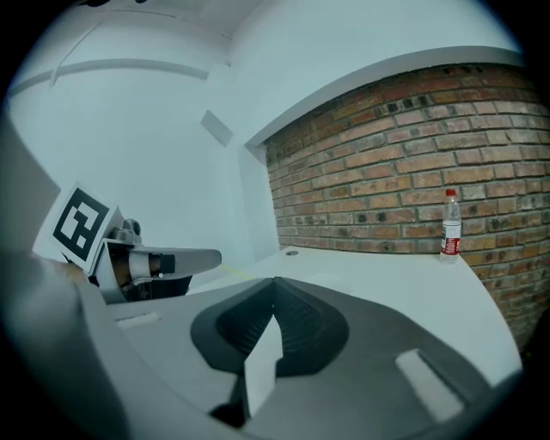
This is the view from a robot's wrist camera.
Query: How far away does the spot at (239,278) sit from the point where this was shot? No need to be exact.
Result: 47 cm.
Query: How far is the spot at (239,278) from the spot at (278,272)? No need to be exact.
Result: 15 cm.
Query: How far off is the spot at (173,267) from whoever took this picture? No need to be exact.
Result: 10 cm.
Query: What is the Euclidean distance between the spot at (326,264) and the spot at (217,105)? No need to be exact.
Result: 109 cm.
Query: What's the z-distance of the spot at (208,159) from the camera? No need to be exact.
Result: 71 cm.
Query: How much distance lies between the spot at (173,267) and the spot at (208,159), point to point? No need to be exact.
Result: 80 cm.
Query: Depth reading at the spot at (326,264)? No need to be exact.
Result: 47 cm.
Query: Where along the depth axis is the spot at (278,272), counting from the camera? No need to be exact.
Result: 47 cm.
